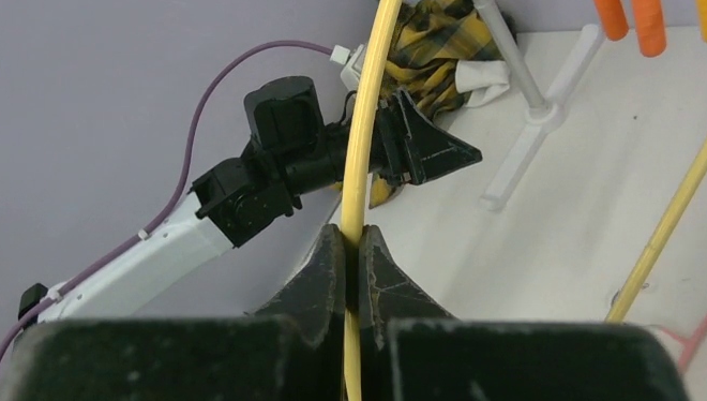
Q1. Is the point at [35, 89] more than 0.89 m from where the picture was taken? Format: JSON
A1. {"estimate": false}

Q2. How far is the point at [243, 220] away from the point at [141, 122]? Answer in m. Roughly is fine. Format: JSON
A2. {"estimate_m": 0.41}

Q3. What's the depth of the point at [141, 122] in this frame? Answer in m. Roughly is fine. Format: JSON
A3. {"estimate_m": 0.75}

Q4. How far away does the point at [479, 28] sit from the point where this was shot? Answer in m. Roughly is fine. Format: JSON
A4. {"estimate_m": 0.81}

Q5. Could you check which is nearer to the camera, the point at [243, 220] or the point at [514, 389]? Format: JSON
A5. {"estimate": "point at [514, 389]"}

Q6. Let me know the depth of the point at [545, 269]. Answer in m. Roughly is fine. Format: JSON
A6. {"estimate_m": 0.63}

